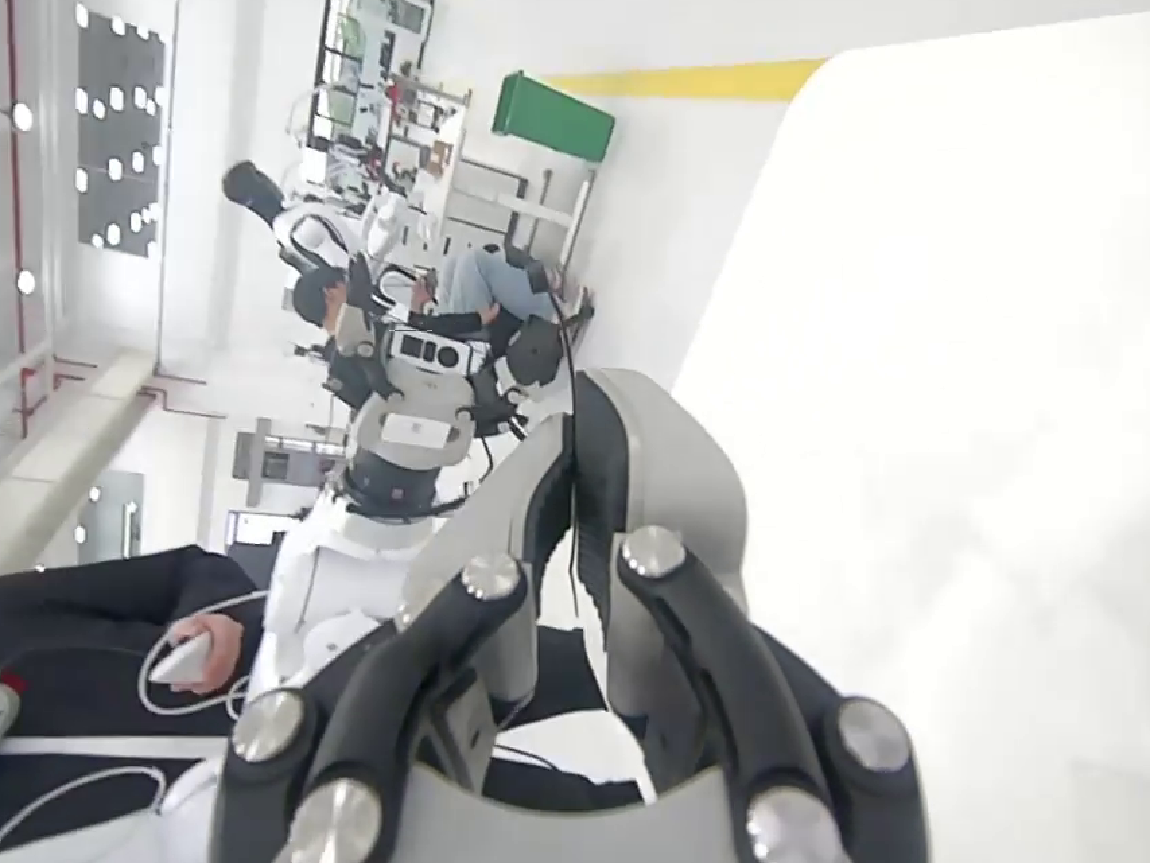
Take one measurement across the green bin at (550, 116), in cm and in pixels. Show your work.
Actual size: about 48.4 cm
Opposite edges: (499, 100), (612, 136)
Apparent size = sqrt((612 - 499)^2 + (136 - 100)^2) = 119 px
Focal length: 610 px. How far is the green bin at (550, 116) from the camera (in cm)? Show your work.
Distance from the camera = focal length * actual size / apparent size = 610 * 48.4 / 119 = 248.1 cm
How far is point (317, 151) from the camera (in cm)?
537.8
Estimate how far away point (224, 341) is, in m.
6.28
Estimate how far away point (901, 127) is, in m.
0.38
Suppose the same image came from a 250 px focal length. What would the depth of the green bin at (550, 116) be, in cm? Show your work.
Distance from the camera = focal length * actual size / apparent size = 250 * 48.4 / 119 = 101.7 cm
